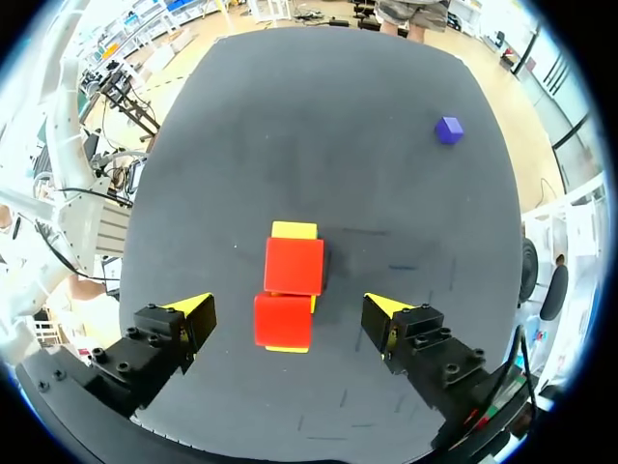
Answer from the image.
To reach the small purple cube at column 449, row 130, does the red cube at column 294, row 260 need to go left or right, judging by the image? -> right
The small purple cube at column 449, row 130 stays put while the red cube at column 294, row 260 is moved to it. Is that move closer to the camera or farther from the camera? -> farther
Is the width of the red cube at column 294, row 260 greater than 0.013 m? -> yep
In image coordinates, must the red cube at column 294, row 260 move up or down to reach the small purple cube at column 449, row 130? -> up
